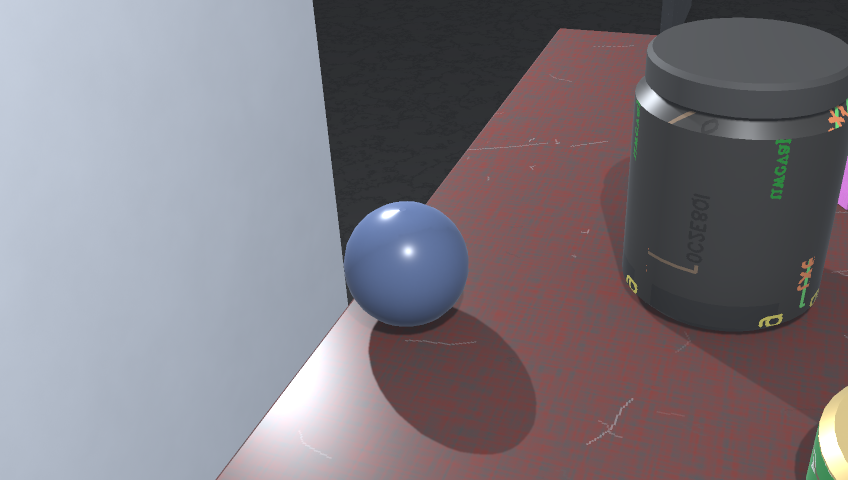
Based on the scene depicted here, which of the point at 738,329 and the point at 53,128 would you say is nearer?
the point at 738,329

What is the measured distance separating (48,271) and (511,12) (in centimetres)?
291.1

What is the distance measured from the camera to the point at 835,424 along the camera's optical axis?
0.291 meters

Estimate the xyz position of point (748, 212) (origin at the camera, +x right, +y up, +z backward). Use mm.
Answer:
(127, 11, -353)

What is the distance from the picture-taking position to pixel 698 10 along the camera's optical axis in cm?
320.3

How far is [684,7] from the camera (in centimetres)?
302.7

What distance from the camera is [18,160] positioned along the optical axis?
1.724 feet

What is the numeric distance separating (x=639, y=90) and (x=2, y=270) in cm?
37.5

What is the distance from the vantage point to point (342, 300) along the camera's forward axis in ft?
3.229

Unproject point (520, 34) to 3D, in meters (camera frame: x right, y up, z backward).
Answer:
(0.329, 0.700, -3.084)

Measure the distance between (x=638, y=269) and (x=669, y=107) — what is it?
79mm

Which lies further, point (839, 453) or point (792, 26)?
point (792, 26)

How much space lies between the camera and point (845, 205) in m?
0.470

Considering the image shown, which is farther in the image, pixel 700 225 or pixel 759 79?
pixel 700 225

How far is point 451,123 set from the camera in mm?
2491

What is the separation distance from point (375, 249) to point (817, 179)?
6.93 inches

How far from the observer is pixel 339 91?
2.731 metres
